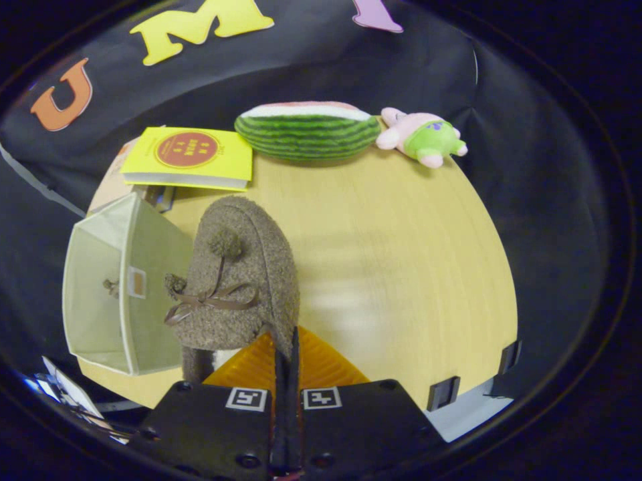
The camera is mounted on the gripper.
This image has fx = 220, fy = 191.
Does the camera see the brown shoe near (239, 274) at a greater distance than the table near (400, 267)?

nope

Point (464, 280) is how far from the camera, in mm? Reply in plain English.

The range from the camera to point (464, 280) is 323 millimetres.

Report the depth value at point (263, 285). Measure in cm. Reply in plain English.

Point (263, 285) sits 13.1 centimetres from the camera.

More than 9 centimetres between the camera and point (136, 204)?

yep

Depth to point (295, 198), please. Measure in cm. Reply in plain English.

Seen from the camera, point (295, 198) lies at a depth of 40.2 centimetres.

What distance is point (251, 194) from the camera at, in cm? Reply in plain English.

The distance from the camera to point (251, 194) is 41.1 centimetres.

